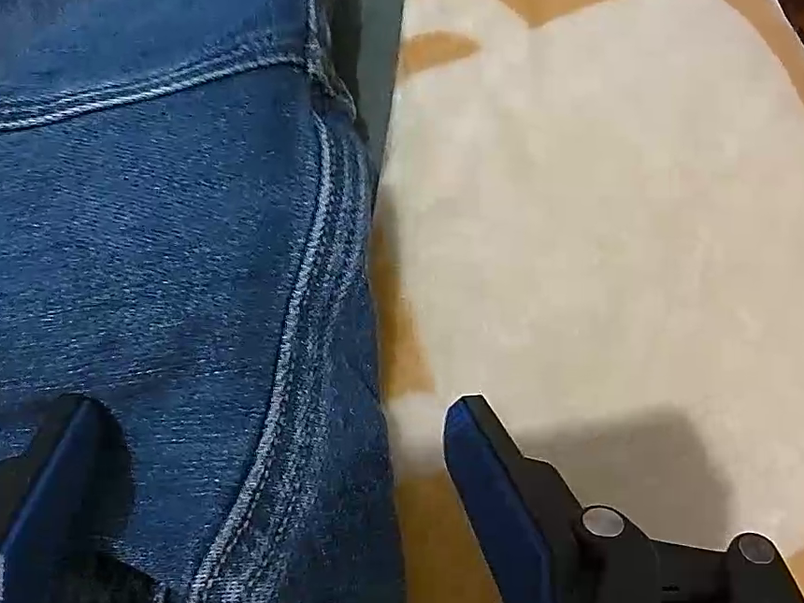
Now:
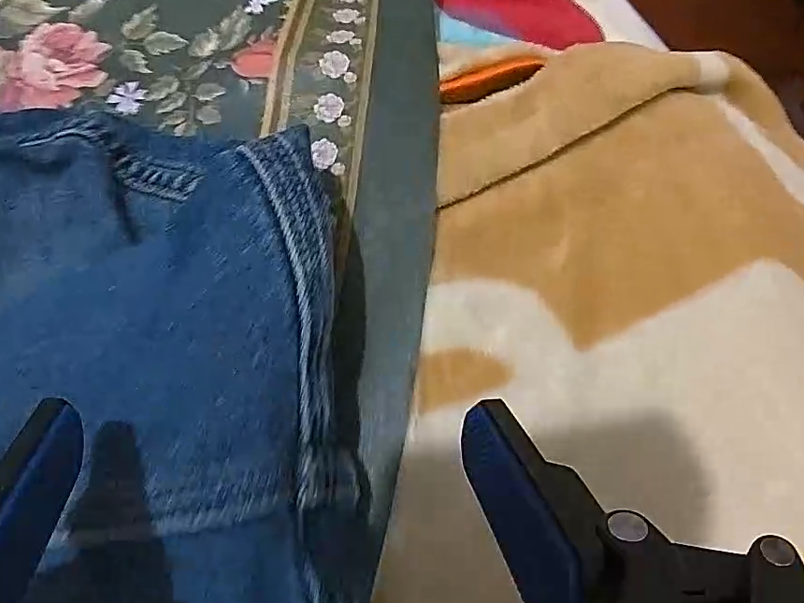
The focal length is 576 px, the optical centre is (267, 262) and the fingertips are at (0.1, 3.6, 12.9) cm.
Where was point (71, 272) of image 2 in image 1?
[112, 2]
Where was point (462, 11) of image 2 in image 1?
out of view
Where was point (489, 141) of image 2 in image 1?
out of view
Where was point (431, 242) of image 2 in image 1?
out of view
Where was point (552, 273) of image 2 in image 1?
out of view
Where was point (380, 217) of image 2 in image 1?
out of view
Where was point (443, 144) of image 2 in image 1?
out of view
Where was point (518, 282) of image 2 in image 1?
out of view
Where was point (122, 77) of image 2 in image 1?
out of view
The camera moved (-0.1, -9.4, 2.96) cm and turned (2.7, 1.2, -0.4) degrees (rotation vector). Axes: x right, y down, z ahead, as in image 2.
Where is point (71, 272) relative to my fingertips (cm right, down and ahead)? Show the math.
In image 1: (112, 2)
Lens distortion: too large to triangulate
Depth ≈ 16.8 cm
Right of the camera ≈ -5.9 cm
Down from the camera ≈ 0.3 cm
Offset = (right, down, depth) - fingertips = (-5.9, 0.3, 16.8) - (0.1, 3.6, 12.9) = (-6.0, -3.3, 3.9) cm
Is that point where the fingertips would close? no
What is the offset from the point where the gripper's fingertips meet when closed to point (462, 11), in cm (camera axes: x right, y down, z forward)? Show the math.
In image 1: out of view, so can't triangulate
Depth ≈ 25.4 cm
Right of the camera ≈ 9.6 cm
Down from the camera ≈ -12.4 cm
Offset = (right, down, depth) - fingertips = (9.6, -12.4, 25.4) - (0.1, 3.6, 12.9) = (9.5, -16.0, 12.5) cm
Is that point where the fingertips would close? no
